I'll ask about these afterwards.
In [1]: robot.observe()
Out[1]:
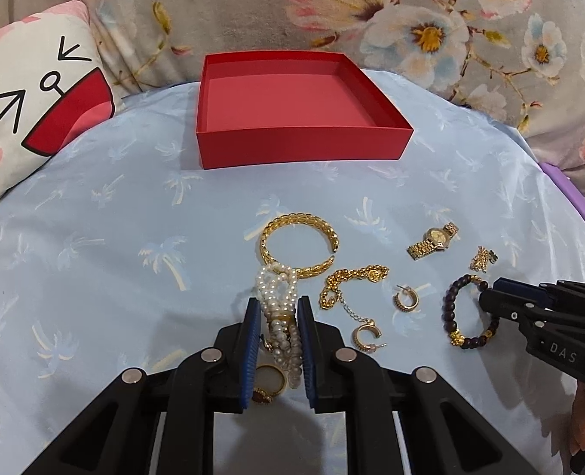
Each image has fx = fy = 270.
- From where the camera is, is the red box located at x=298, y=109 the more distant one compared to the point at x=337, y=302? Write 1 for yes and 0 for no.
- 1
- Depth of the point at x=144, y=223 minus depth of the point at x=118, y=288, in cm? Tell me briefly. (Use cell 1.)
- by 4.6 centimetres
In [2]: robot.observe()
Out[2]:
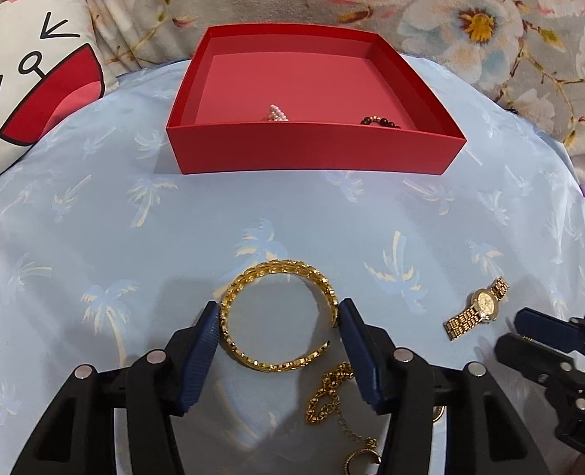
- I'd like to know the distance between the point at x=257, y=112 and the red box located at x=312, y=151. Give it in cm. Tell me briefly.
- Roughly 9.1 centimetres in a straight line.
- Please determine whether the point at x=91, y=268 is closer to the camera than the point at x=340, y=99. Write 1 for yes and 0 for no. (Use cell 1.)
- 1
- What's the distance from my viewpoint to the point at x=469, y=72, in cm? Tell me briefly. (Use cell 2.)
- I'd say 30.3 centimetres.
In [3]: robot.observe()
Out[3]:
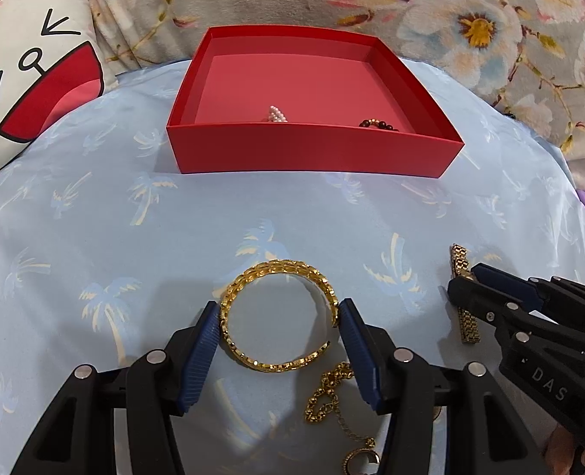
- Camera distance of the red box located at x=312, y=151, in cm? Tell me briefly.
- The camera is 18.7 centimetres from the red box located at x=312, y=151.
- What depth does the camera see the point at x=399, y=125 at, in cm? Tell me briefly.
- It's roughly 26.1 centimetres from the lens.
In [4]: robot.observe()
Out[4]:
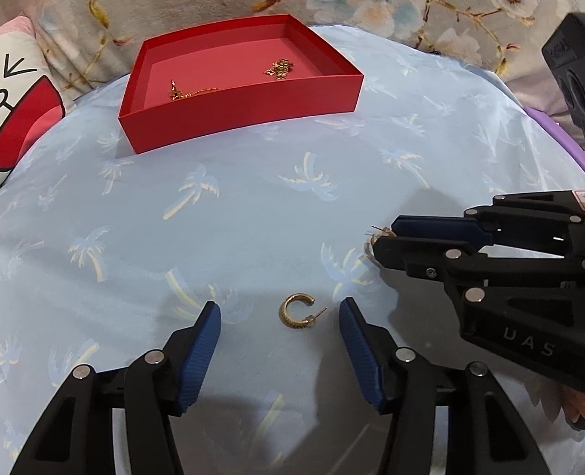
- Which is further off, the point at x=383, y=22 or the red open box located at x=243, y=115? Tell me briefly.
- Farther: the point at x=383, y=22
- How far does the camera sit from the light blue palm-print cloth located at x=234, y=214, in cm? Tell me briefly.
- 16.8 centimetres or so.
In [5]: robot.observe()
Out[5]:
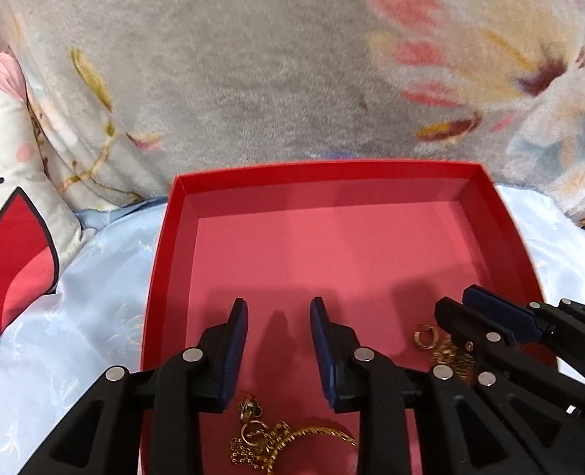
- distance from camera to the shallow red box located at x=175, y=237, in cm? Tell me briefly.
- That's 16.0 centimetres.
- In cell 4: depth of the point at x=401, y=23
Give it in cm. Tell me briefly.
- About 34.1 centimetres.
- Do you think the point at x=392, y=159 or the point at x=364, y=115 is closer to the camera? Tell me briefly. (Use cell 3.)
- The point at x=392, y=159 is closest.
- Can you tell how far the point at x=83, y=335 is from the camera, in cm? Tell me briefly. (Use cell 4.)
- Estimated at 10.8 centimetres.
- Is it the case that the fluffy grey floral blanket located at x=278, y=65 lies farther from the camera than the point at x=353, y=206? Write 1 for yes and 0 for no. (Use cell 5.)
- 0
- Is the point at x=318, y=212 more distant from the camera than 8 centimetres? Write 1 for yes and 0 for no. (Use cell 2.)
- 1
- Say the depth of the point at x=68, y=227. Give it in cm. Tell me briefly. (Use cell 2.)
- Depth: 14.7 centimetres.
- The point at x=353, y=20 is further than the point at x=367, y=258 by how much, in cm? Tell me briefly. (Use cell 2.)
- Looks like 12.5 centimetres.
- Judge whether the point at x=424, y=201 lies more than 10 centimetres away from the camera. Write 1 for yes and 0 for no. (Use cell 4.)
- 1
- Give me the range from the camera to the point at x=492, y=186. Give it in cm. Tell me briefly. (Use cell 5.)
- Close to 16.3 centimetres.
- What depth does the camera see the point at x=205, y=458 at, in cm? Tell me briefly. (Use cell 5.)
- Approximately 11.1 centimetres.
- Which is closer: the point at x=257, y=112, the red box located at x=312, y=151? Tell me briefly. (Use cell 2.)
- Pretty sure it's the red box located at x=312, y=151.
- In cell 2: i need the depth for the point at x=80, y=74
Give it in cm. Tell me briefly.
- I'd estimate 23.0 centimetres.
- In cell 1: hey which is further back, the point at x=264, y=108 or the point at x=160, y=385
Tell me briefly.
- The point at x=264, y=108 is the farther one.
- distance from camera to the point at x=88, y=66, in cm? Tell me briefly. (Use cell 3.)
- 23.7 centimetres from the camera.
